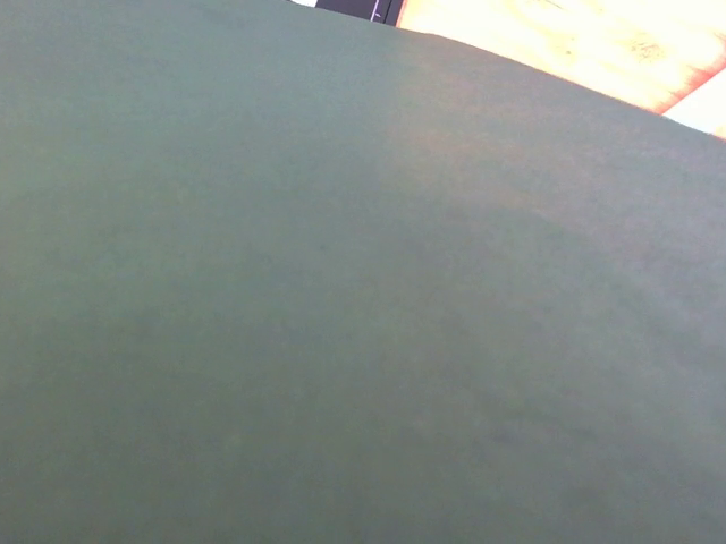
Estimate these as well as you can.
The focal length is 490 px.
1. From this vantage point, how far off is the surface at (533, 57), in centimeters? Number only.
36.4
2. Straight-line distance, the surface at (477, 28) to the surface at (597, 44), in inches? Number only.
4.3
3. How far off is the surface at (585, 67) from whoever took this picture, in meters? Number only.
0.381
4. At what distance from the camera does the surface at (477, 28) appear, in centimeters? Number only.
35.1
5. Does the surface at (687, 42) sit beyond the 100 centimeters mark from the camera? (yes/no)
No
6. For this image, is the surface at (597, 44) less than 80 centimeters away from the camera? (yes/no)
Yes
